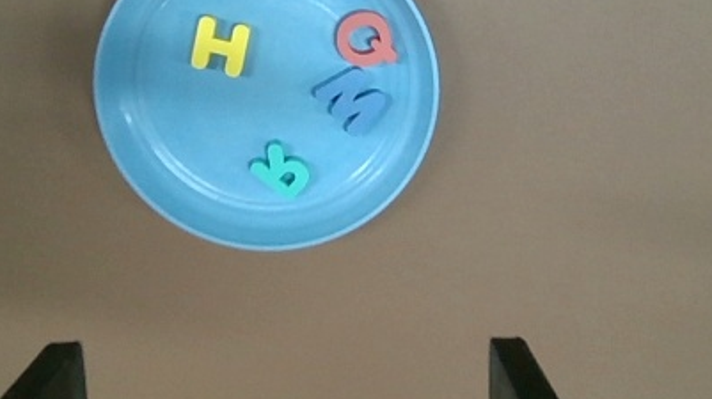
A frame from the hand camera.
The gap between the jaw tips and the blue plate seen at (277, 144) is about 25.7 centimetres.
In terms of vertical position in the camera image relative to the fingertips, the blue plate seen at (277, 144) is further up.
